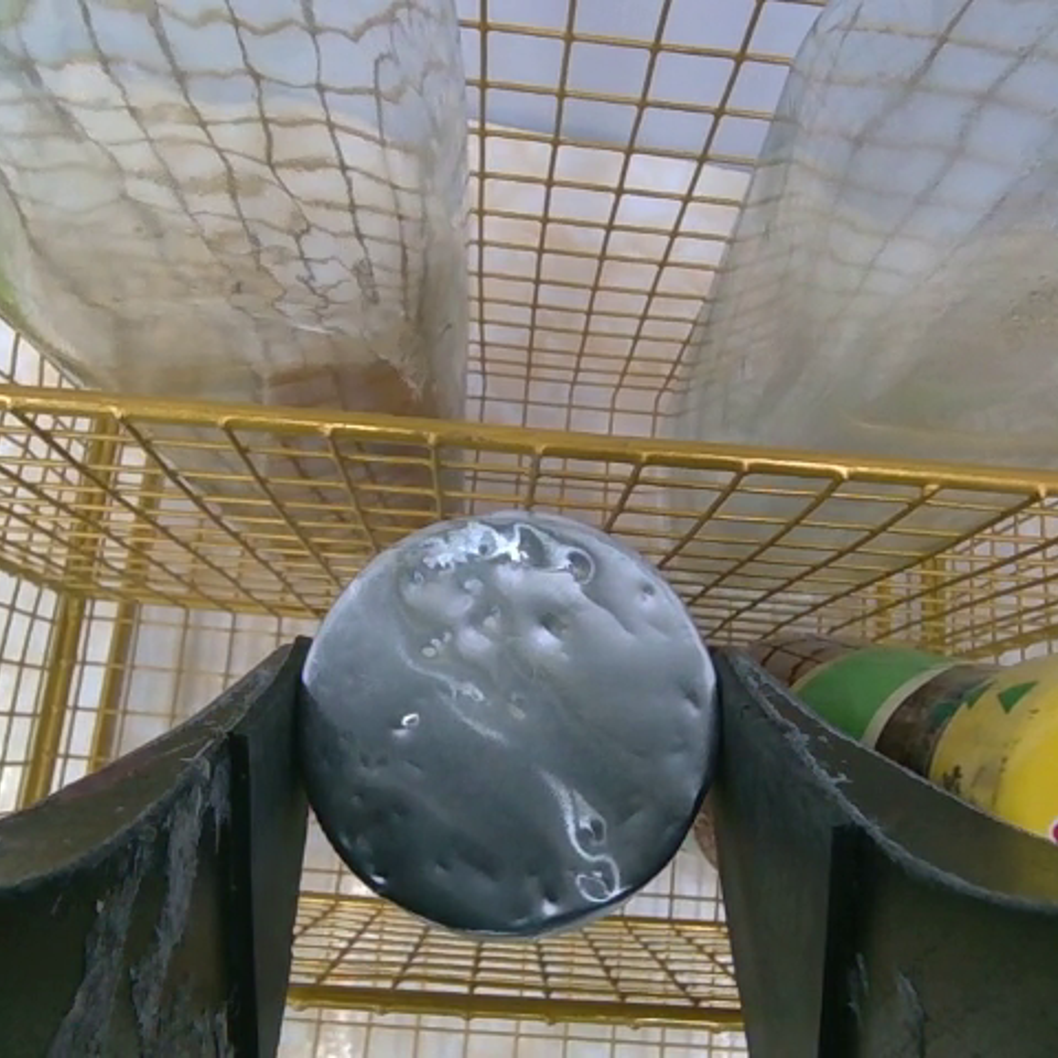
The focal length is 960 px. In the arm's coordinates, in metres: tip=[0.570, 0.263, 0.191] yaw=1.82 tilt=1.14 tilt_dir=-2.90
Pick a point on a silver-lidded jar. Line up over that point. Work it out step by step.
Silver-lidded jar: pixel (505, 677)
Spot straight below the gripper: (517, 666)
Offset right in the picture ≈ -0.001 m
Offset up in the picture ≈ -0.006 m
Picture right, in the arm's axes = (cos(yaw), sin(yaw)) = (cos(1.82), sin(1.82)) = (-0.247, 0.969)
Picture up, in the arm's axes = (-sin(yaw), cos(yaw)) = (-0.969, -0.247)
Move = offset right × picture right + offset up × picture up = -0.001 × (-0.247, 0.969) + (-0.006) × (-0.969, -0.247) = (0.006, 0.001) m
Goal = tip + move = (0.570, 0.263) + (0.006, 0.001) = (0.576, 0.264) m
Distance to move = √(0.006² + 0.001²) = 0.006 m
Lined up before the move (within 0.02 m)? 0.006 < 0.02, so yes
